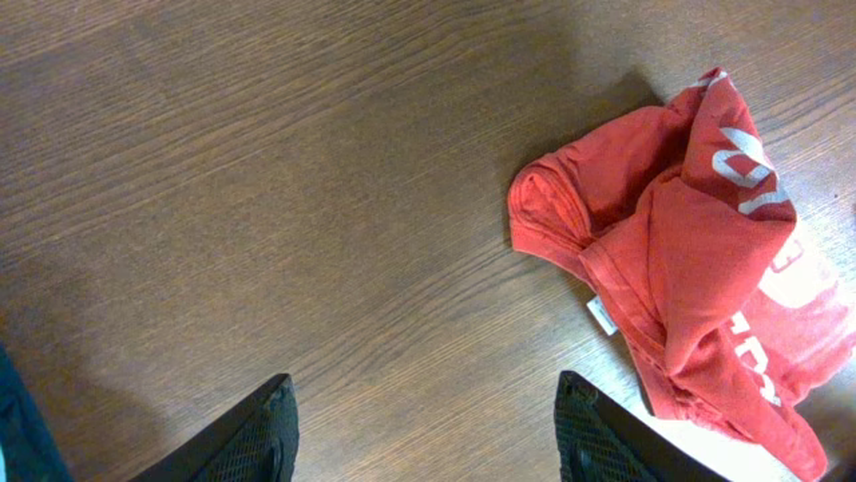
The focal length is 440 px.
Operator: how far ahead of the gripper tips is the small pale tag along its axis
Robot: 0.207 metres
Operator: need to line the fingers up with the small pale tag, which way, left or right?
Robot: right
